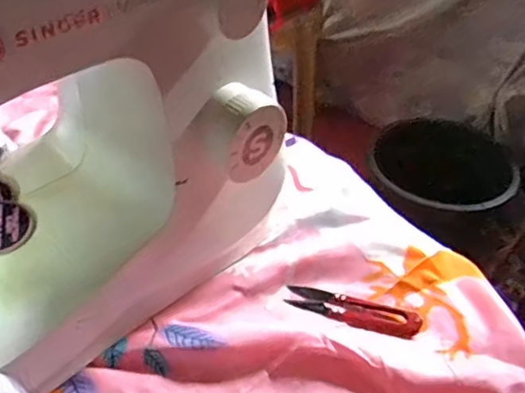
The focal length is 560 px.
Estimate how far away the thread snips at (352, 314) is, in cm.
44.5
